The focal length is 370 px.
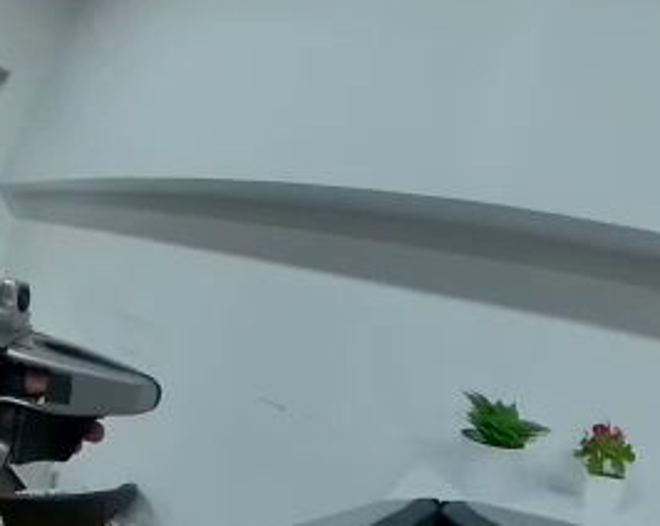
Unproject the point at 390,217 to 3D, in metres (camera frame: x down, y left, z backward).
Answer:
(-0.106, -0.135, -0.857)

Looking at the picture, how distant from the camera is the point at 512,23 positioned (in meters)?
0.679

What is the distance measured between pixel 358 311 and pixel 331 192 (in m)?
0.265

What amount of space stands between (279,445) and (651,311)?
0.888 meters

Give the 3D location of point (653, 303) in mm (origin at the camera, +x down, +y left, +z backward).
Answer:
(62, -612, -540)

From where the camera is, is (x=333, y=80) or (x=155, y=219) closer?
(x=333, y=80)

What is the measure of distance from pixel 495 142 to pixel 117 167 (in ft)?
3.656

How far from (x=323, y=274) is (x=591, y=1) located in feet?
2.848

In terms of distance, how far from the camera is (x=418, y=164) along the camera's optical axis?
26.83 inches

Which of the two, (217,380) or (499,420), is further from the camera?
(217,380)

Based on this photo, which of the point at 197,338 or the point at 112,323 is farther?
the point at 112,323

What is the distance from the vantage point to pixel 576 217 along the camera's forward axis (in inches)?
20.42

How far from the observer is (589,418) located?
0.552 meters

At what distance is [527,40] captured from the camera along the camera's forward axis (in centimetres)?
65.2

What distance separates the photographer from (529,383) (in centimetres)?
62.6

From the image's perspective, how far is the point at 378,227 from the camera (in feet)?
2.852

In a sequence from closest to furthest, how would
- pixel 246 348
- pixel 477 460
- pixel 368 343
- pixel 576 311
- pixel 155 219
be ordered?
pixel 477 460, pixel 576 311, pixel 368 343, pixel 246 348, pixel 155 219

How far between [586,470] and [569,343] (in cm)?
24.9

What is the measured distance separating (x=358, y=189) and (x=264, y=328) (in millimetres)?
435

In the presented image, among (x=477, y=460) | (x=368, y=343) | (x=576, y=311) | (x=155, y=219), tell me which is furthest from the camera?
(x=155, y=219)

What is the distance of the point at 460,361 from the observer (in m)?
0.706

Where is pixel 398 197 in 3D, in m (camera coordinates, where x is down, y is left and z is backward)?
(-0.127, -0.125, -0.710)

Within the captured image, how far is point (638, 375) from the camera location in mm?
523
